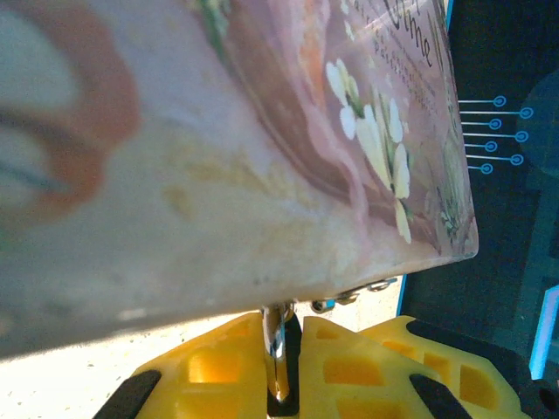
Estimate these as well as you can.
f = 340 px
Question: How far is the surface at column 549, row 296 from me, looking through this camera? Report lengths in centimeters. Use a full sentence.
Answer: From the look of it, the surface at column 549, row 296 is 51.6 cm from the camera.

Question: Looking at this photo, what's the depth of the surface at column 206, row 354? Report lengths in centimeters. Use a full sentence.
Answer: The camera sees the surface at column 206, row 354 at a depth of 6.9 cm.

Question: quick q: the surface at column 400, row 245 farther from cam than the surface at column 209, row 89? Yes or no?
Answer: yes

